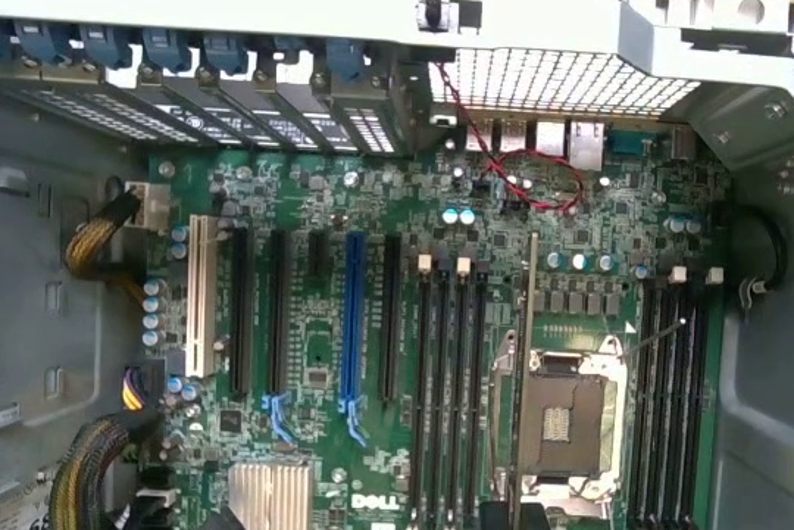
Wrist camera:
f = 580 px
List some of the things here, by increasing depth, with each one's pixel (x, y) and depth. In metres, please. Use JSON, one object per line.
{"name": "black cable bundle", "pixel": [81, 258], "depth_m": 0.252}
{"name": "black cable bundle", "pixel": [750, 286], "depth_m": 0.305}
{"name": "red wire", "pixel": [494, 164], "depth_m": 0.318}
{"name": "metal CPU socket", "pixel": [562, 417], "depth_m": 0.329}

